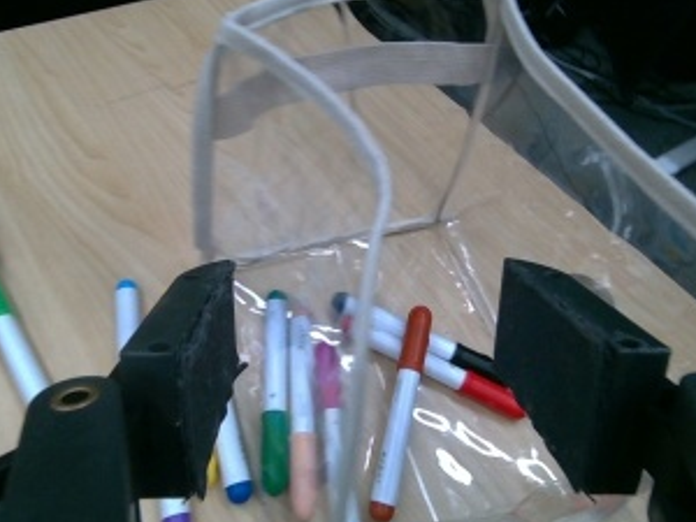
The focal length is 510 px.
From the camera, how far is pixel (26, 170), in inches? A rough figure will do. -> Roughly 16in.
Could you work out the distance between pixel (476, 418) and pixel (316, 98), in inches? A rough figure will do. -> I get 10in.
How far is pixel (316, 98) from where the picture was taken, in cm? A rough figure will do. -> 20cm from the camera.
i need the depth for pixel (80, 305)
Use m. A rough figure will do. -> About 0.34m.
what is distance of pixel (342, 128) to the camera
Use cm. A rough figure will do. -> 19cm or so.
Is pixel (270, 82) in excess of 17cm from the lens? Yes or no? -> yes
